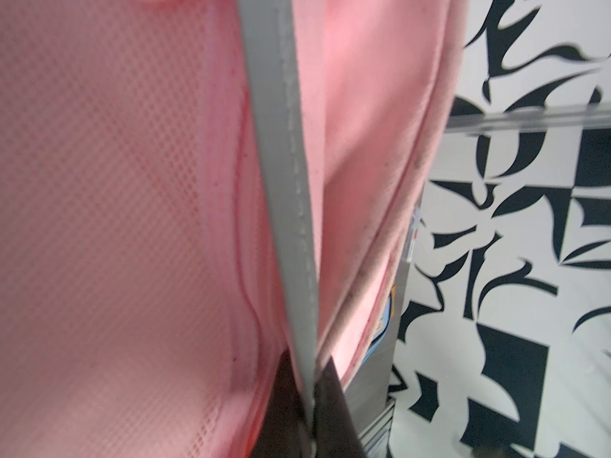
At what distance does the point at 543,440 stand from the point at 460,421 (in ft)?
0.493

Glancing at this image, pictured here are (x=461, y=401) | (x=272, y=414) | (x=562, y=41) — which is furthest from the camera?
(x=461, y=401)

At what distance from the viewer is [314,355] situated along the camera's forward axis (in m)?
0.076

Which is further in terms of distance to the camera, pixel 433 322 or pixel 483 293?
pixel 433 322

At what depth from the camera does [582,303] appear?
21.89 inches

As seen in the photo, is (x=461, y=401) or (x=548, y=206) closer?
(x=548, y=206)

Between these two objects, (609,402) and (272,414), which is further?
(609,402)

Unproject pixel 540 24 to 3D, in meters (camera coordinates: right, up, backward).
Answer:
(0.383, 0.312, -0.421)

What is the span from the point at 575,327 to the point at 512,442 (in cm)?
26.6

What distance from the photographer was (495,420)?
0.615 m

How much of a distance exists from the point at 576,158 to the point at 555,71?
20.1 centimetres

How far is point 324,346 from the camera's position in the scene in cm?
8.7

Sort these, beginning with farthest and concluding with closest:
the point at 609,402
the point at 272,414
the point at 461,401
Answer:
the point at 461,401, the point at 609,402, the point at 272,414

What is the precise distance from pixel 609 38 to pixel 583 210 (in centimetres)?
31.2

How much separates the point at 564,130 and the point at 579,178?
0.363 feet

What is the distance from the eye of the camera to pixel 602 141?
1.861 ft

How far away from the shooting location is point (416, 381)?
2.364 feet

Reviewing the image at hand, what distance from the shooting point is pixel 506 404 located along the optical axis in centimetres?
60.7

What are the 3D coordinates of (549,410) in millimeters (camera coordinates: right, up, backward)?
(502, -351, -565)

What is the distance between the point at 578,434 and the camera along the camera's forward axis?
53.7 cm

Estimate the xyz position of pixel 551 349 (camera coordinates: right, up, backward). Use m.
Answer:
(0.520, -0.237, -0.574)

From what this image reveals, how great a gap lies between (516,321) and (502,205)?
0.841 ft

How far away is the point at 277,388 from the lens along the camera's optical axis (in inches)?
2.95
